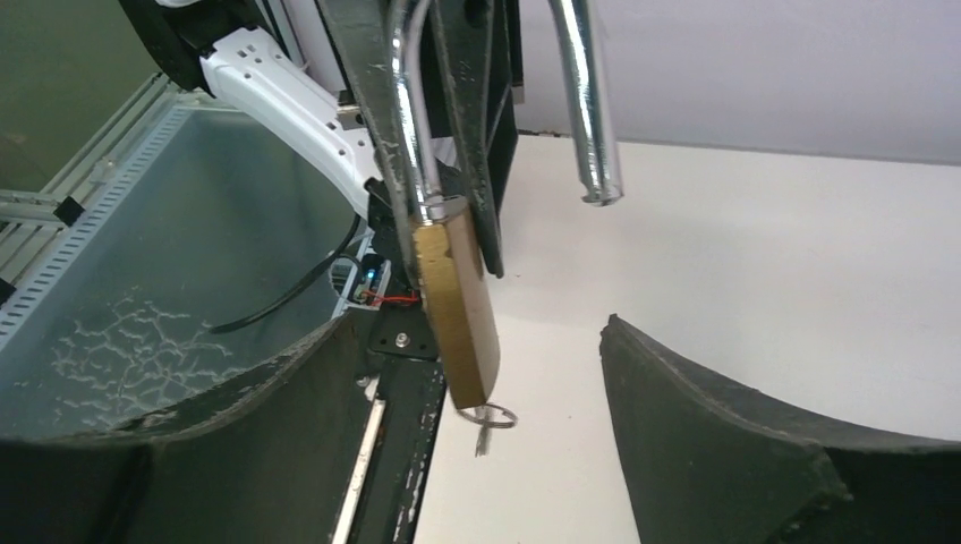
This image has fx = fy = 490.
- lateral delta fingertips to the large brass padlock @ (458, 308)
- left by 0.5 centimeters
